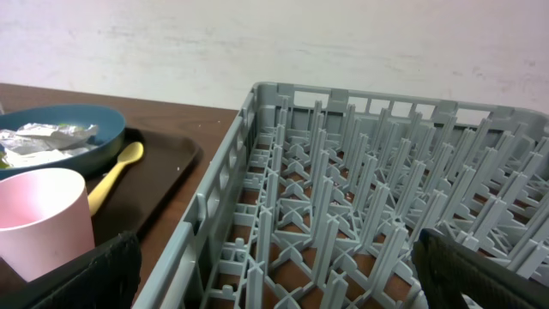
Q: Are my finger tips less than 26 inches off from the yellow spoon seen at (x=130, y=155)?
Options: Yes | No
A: Yes
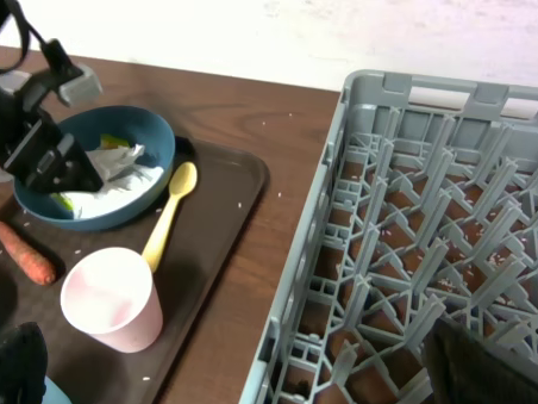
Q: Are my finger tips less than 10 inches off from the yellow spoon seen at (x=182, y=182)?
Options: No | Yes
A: No
